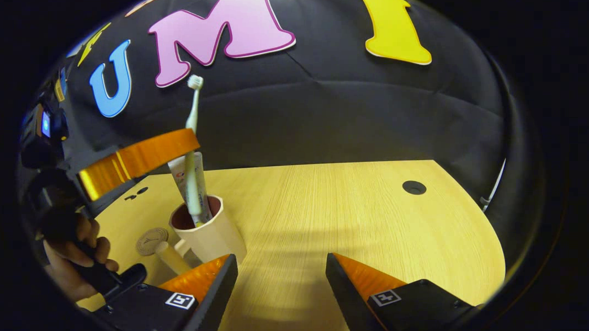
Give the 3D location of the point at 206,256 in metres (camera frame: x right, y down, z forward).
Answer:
(-0.098, 0.116, 0.159)

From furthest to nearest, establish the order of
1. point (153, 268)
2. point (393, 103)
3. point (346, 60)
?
point (393, 103)
point (346, 60)
point (153, 268)

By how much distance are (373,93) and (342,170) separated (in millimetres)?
217

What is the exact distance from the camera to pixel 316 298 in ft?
0.47

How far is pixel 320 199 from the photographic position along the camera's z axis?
32.1cm

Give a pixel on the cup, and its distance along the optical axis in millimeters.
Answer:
(211,235), 157 millimeters

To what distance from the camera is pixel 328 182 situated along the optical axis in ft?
1.23

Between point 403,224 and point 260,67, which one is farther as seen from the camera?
point 260,67

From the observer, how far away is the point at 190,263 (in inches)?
7.88

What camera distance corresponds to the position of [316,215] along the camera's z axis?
28.0 centimetres

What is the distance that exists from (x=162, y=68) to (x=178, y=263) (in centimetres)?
48.7

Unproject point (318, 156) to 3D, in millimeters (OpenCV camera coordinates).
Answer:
(63, -25, 454)

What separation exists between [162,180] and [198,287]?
0.66 m

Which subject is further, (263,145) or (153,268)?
(263,145)

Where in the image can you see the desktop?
(366, 219)

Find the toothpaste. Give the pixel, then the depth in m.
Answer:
(179, 173), 0.167 m

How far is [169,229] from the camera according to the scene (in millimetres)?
281

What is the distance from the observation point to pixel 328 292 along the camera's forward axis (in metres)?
0.15

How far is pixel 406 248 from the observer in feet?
0.59

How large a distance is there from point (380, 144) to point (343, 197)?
196mm
